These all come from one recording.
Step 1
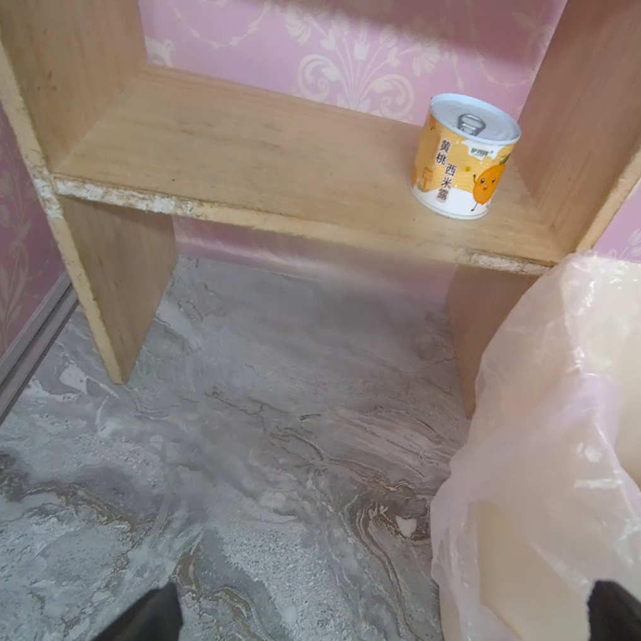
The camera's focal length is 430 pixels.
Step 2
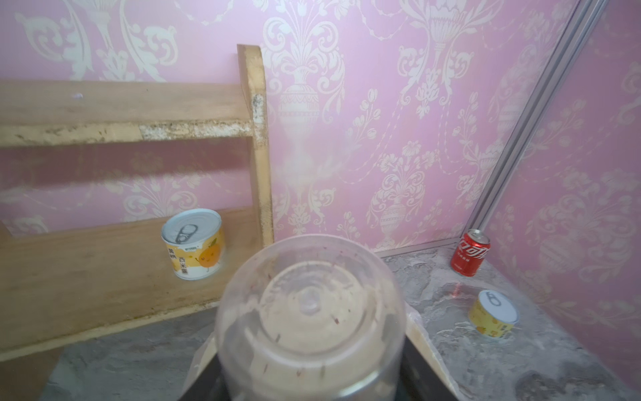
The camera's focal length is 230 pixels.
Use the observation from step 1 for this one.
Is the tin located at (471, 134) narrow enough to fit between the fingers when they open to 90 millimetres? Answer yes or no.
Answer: Yes
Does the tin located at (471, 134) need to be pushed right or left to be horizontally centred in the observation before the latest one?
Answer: Left
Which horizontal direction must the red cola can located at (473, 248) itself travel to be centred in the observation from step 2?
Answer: Left
